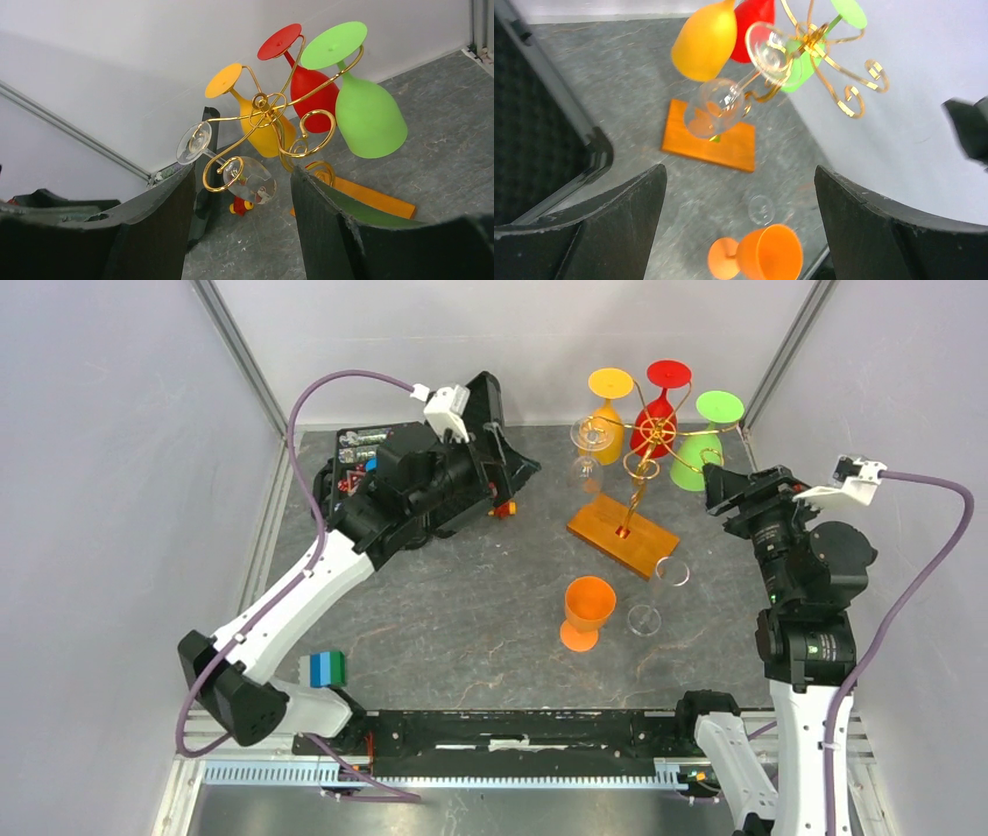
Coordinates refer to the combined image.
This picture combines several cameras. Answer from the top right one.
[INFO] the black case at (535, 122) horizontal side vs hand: Left.
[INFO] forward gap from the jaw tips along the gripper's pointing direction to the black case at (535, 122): 4.5in.
